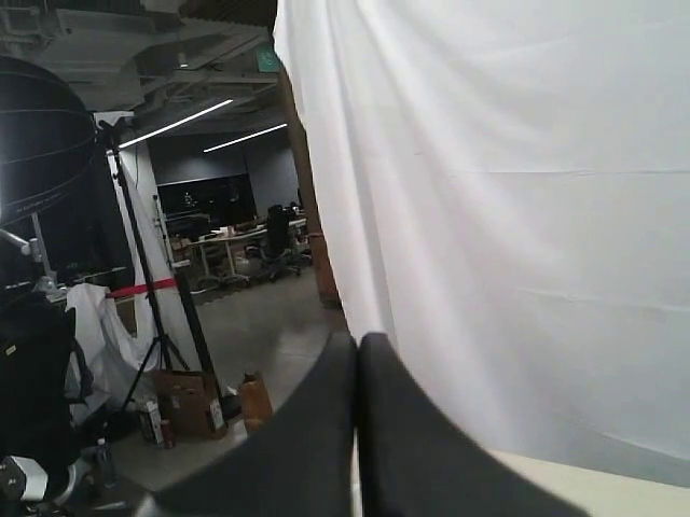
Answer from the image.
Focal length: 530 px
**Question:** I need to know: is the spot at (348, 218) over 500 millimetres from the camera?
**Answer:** yes

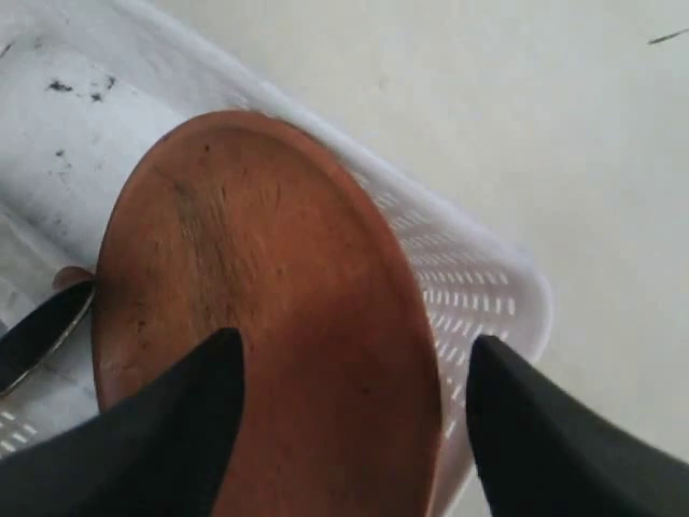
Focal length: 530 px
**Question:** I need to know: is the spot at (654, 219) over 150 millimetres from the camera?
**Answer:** yes

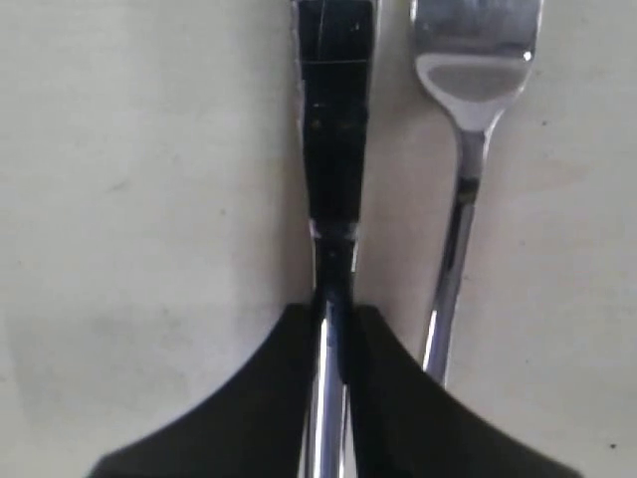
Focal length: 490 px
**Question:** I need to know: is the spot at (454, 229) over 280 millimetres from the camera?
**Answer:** no

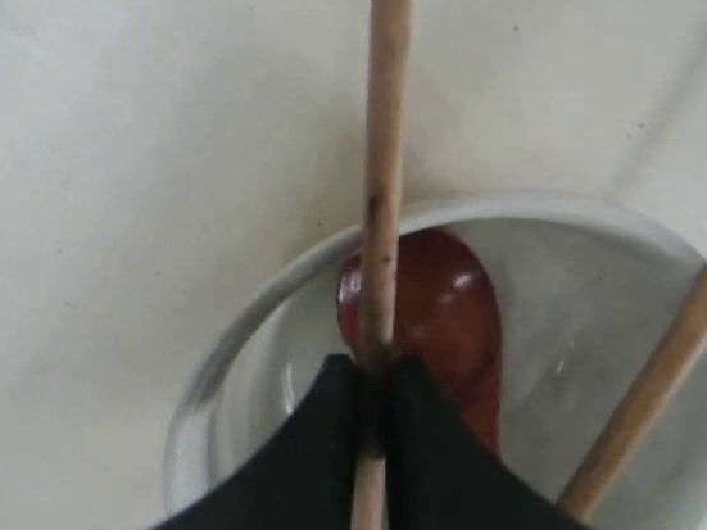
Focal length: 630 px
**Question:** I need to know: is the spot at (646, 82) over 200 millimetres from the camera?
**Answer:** no

